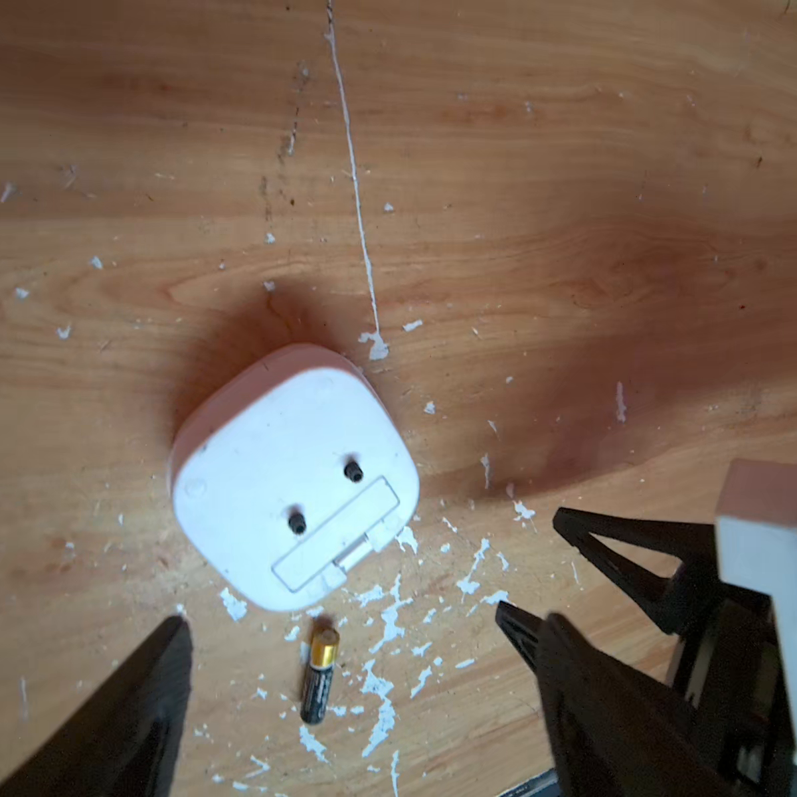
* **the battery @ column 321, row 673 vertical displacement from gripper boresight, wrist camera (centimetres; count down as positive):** 14.6
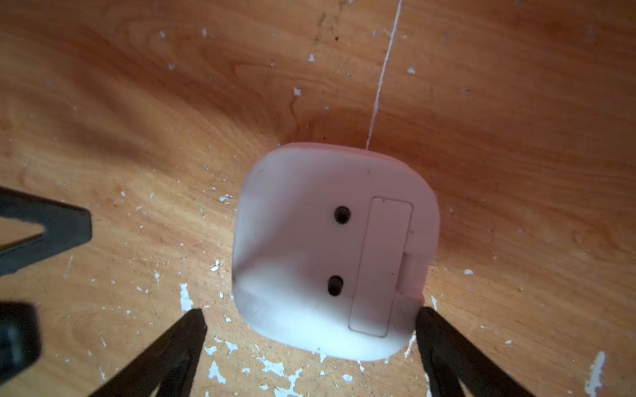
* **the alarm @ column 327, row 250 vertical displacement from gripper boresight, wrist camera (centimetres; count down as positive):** -2.5
